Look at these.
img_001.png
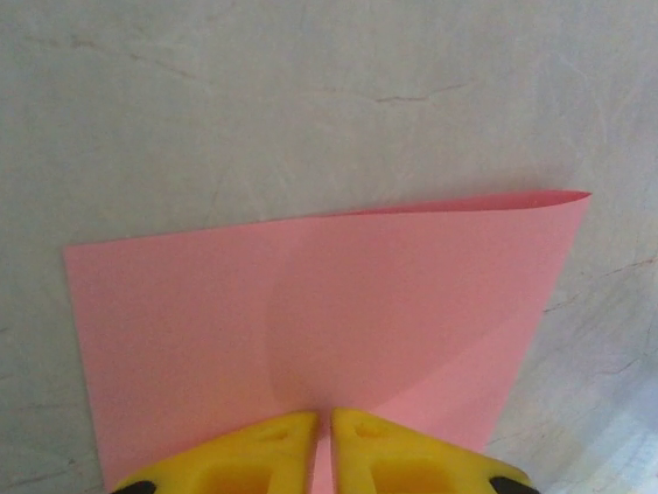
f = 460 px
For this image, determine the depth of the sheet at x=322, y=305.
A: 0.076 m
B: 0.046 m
A

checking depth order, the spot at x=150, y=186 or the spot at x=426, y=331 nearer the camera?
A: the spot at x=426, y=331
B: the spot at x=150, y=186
B

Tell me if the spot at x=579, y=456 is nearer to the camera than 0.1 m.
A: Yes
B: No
B

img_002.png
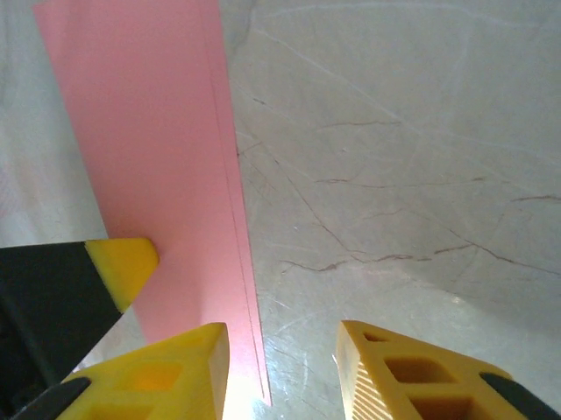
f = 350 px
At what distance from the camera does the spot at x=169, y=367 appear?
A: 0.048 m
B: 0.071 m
B

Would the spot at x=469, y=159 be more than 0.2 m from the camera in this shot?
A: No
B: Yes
A

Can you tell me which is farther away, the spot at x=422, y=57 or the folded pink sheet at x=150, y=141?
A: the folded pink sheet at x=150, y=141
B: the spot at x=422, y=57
A

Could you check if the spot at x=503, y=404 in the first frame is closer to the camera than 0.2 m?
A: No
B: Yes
B

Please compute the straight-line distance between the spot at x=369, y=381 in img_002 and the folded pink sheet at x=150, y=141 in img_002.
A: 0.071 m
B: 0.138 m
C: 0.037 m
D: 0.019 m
B

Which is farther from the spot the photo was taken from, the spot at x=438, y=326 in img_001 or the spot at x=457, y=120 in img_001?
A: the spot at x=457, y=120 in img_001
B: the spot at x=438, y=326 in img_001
B

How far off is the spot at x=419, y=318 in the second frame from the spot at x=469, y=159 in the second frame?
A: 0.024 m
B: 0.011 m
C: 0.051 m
C

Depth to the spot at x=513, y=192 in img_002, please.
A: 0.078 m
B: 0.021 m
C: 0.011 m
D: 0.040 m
A

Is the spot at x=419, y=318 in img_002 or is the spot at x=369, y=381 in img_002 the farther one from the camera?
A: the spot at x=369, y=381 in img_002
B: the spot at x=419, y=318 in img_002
B

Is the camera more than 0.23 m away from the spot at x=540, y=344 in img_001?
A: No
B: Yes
A

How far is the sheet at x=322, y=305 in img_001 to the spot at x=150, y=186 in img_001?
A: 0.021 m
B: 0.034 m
B

